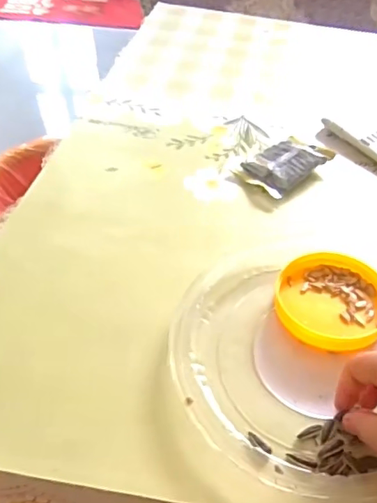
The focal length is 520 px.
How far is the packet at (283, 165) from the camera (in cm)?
58.4
